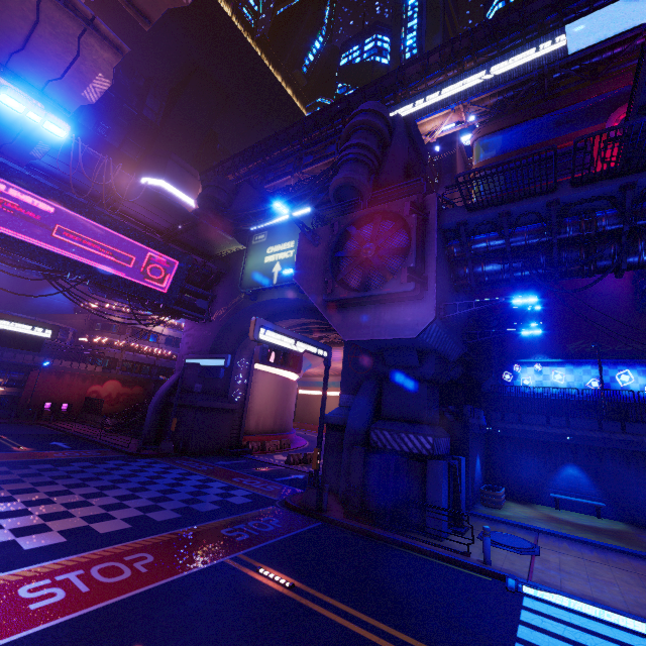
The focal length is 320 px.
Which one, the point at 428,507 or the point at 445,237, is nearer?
the point at 428,507

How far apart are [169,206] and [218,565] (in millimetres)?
19713

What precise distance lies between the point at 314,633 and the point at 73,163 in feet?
75.5

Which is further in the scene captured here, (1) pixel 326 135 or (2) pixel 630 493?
(1) pixel 326 135

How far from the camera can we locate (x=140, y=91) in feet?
230

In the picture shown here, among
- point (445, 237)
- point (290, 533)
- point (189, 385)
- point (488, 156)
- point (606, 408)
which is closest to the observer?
point (290, 533)

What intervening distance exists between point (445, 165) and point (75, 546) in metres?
57.5

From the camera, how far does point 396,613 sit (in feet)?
24.5

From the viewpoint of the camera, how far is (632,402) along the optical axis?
22.9m

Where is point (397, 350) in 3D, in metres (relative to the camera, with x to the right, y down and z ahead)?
(3.41, 1.27, 14.83)

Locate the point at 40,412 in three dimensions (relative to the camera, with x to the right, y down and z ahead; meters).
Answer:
(-31.28, 9.90, 35.81)

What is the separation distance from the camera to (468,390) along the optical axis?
62.4 ft

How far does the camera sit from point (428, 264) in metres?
12.8

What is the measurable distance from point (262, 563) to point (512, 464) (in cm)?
1805

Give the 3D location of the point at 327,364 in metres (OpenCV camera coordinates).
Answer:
(0.22, 2.05, 15.82)

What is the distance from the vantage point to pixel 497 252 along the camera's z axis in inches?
550

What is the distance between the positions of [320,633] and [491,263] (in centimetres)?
1368

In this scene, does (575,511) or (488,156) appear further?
(488,156)

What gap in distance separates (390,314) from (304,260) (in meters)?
5.92

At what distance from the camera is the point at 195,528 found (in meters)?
11.1

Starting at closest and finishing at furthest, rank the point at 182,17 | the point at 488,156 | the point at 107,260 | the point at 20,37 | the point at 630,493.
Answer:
the point at 20,37 → the point at 630,493 → the point at 107,260 → the point at 488,156 → the point at 182,17

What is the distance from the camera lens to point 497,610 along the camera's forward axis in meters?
8.05

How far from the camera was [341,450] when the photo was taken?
1767 cm
